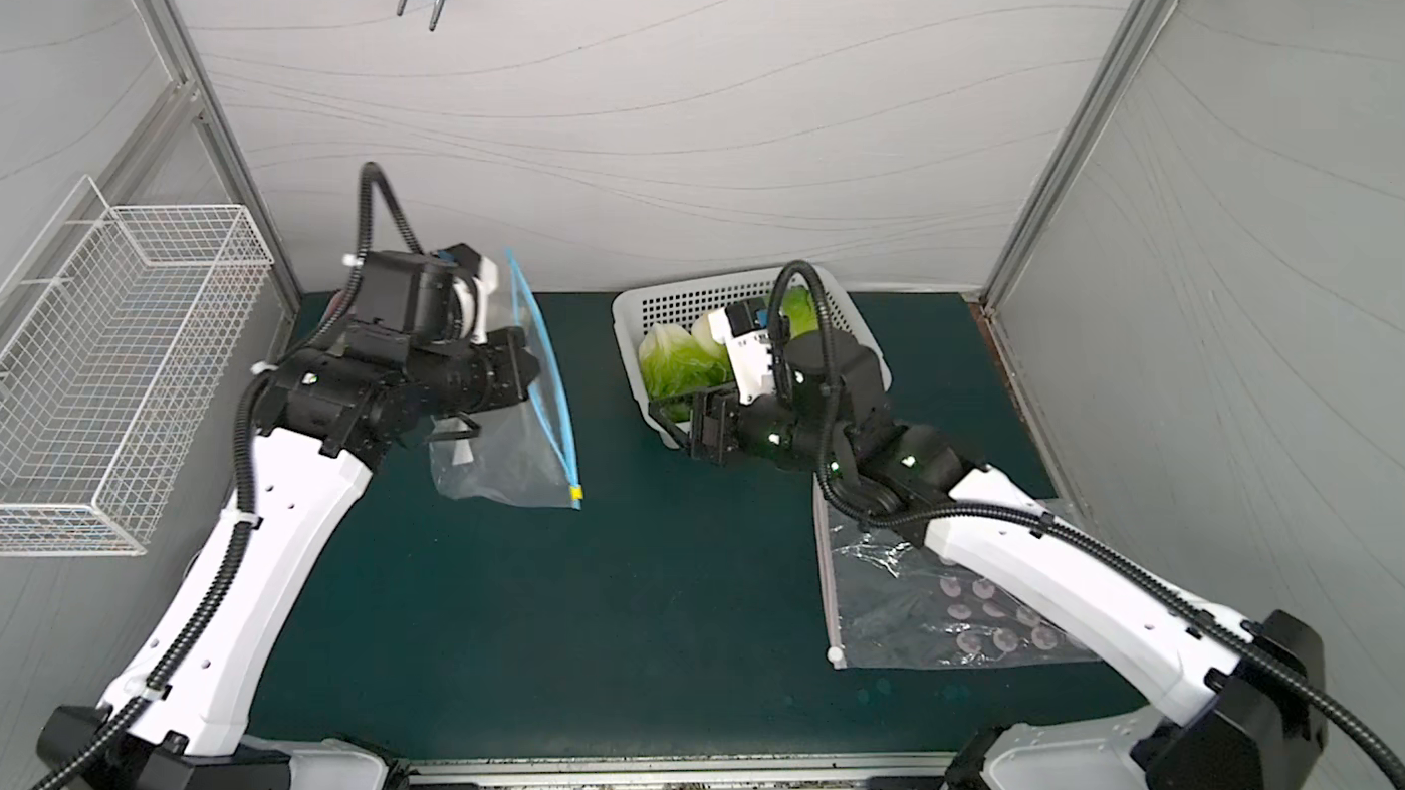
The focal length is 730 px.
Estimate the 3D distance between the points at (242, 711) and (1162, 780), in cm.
55.3
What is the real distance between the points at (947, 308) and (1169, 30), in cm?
47.6
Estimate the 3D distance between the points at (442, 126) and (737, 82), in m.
0.410
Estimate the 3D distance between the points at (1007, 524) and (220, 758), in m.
0.502
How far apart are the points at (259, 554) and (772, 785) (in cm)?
62.2
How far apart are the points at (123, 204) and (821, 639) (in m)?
0.922
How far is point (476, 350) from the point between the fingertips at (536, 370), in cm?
10.8
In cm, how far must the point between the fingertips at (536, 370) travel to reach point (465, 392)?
13.6
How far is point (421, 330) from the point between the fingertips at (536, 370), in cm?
19.9
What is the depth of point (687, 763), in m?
0.818
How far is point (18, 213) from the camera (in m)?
0.698
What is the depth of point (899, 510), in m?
0.538
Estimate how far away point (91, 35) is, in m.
0.796
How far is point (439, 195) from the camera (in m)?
1.106
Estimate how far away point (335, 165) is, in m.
1.059
